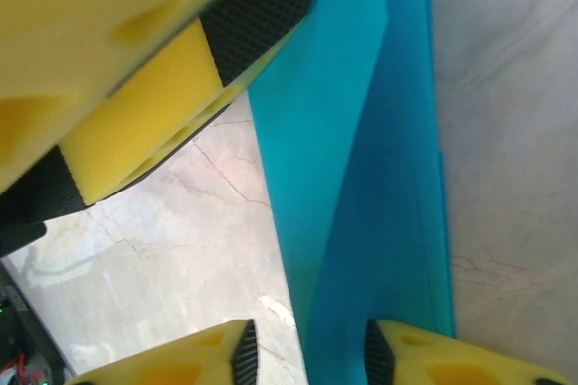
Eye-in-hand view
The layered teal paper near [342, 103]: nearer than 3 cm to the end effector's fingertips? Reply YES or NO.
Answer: NO
